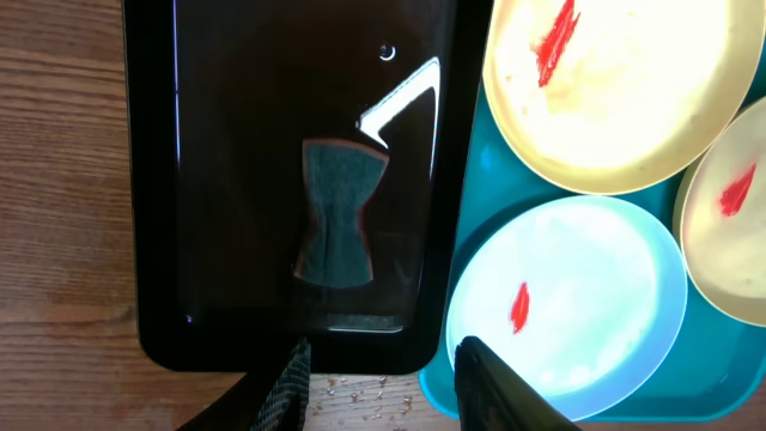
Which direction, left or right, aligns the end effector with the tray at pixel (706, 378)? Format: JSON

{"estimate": "right"}

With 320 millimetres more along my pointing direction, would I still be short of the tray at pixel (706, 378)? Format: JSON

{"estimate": false}

